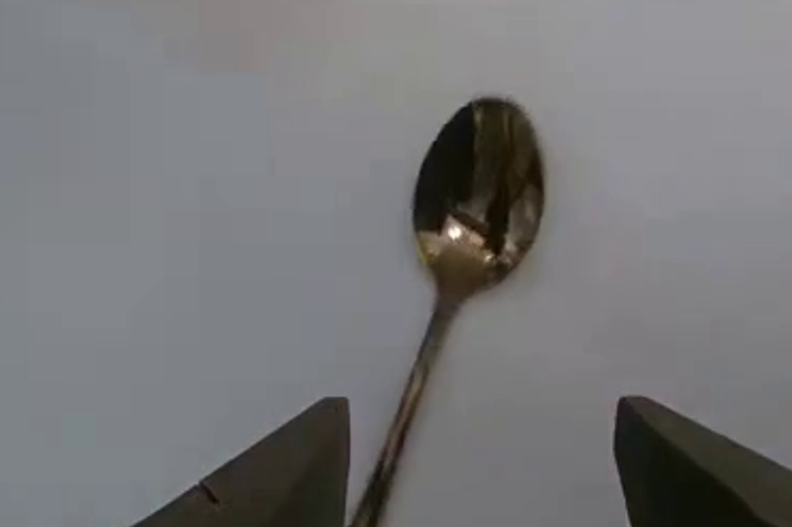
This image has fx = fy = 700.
- Lateral shift needed to align the end effector with the dark spoon at 455,301 (centimetres)?
- left 0.4cm
- Distance from the jaw tips to the dark spoon at 455,301 along the approach axis?
1. 4.5cm
2. 9.9cm
3. 14.6cm
4. 6.7cm
- 2
